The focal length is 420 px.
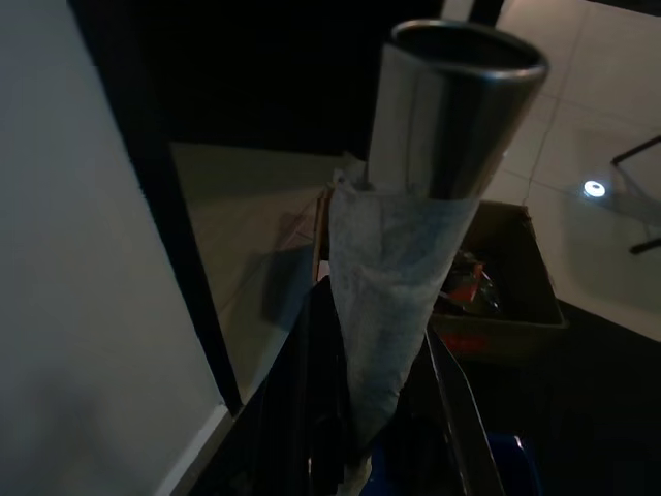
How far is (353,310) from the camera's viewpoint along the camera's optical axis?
6.2 centimetres

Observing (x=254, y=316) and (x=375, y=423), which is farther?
(x=254, y=316)

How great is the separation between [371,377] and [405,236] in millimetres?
23

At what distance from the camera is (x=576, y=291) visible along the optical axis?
868 mm

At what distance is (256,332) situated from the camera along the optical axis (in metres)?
0.779

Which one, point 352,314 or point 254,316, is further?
point 254,316

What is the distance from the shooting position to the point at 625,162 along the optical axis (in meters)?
1.128

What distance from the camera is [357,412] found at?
67 mm

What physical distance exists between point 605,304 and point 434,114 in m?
0.984

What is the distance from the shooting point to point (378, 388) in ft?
0.213

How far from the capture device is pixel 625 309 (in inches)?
33.66

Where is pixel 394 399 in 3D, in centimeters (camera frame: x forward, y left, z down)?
(6.7, -1.0, 2.4)

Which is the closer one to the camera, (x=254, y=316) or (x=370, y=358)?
(x=370, y=358)

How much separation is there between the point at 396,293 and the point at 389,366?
0.012 m

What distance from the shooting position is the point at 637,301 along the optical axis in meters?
0.867

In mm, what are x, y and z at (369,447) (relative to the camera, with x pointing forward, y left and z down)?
(72, -6, 34)

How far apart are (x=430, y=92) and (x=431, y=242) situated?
0.019m

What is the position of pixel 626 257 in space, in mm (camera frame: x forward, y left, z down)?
(932, -660, 13)

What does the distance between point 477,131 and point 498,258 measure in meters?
0.840

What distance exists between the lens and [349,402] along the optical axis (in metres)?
0.066

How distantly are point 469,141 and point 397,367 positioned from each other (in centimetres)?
3.4
